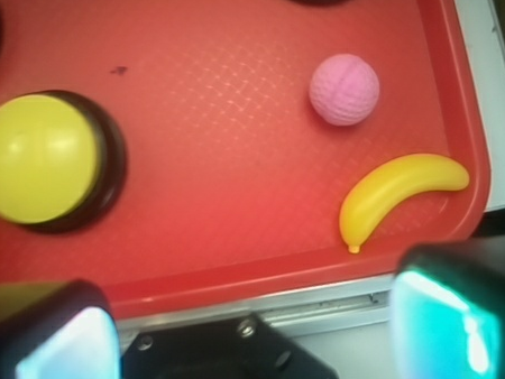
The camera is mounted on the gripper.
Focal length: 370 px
distance the toy banana seen at x=412, y=175 and the pink ball seen at x=345, y=89
=> 7.0 cm
Does the pink ball stretch wider than 6 cm? (Y/N)
=> N
